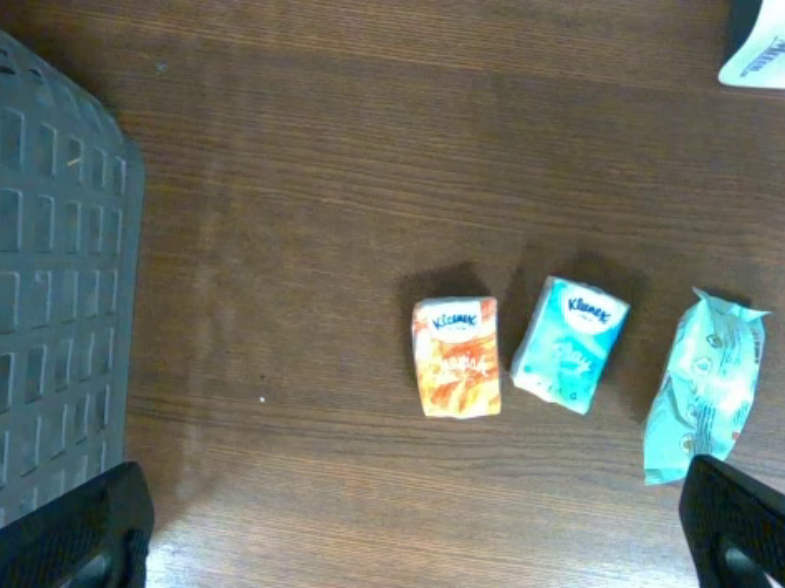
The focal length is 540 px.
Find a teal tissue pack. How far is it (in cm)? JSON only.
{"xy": [578, 317], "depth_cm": 33.8}
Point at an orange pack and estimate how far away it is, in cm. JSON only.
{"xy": [454, 322], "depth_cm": 34.4}
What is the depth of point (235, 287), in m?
0.377
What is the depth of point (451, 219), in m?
0.368
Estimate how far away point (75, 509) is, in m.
0.076
